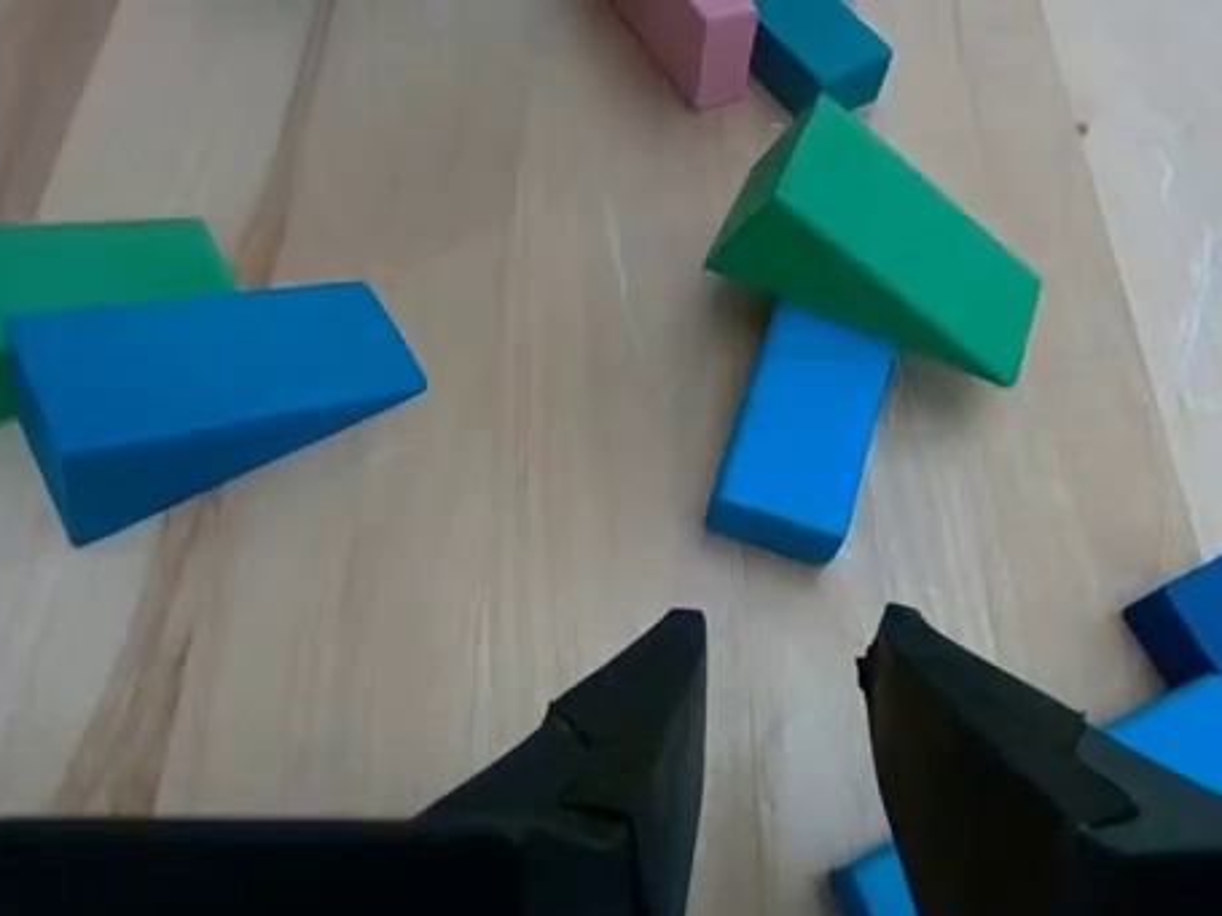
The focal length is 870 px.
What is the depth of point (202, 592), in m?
0.146
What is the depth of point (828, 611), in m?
0.160
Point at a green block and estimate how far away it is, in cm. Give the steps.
Pixel: (847, 237)
Edge pixels: (858, 327), (918, 174)
Size in pixels = sqrt((918 - 858)^2 + (327 - 174)^2) = 164 px
Actual size: about 3.2 cm
Depth = focal length * actual size / size in pixels = 870 * 3.2 / 164 = 17.0 cm
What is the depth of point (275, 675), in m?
0.142
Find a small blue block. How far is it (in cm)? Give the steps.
Pixel: (823, 52)
Edge pixels: (753, 57), (890, 57)
Size in pixels = 890 - 753 = 137 px
Actual size: about 3.3 cm
Depth = focal length * actual size / size in pixels = 870 * 3.3 / 137 = 21.0 cm
